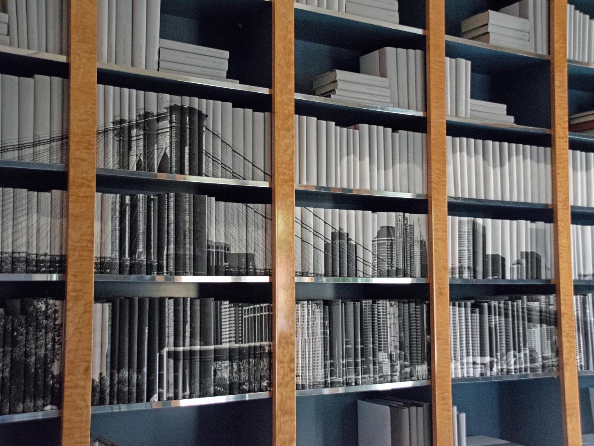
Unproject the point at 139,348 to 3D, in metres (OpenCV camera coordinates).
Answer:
(-0.49, 0.39, 2.05)

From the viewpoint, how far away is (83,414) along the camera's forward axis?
6.29 feet

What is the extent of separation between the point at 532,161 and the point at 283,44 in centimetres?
126

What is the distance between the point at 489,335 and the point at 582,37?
1.46 meters

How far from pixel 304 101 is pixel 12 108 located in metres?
1.00

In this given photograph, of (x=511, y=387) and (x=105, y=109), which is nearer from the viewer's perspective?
(x=105, y=109)

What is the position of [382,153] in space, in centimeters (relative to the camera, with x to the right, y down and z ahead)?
(33, -27, 258)

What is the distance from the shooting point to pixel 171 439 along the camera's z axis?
2409 mm

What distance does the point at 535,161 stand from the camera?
115 inches

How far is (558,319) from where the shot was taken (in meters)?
2.89

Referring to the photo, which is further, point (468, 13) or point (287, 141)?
point (468, 13)

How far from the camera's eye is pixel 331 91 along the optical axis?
8.39 feet

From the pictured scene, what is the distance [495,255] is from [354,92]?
0.90 m

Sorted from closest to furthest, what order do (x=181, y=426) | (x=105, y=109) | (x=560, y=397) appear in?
(x=105, y=109) < (x=181, y=426) < (x=560, y=397)

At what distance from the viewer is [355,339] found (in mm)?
2453

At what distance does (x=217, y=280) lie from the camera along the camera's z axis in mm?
2172

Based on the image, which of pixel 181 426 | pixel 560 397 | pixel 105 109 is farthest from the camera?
pixel 560 397

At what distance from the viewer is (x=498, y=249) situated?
2784mm

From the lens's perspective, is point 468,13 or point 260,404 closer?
point 260,404

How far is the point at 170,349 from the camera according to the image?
6.91 feet

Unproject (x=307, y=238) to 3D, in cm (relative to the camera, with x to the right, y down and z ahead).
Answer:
(4, 6, 239)

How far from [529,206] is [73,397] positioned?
2.01 metres

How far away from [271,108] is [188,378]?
97 centimetres
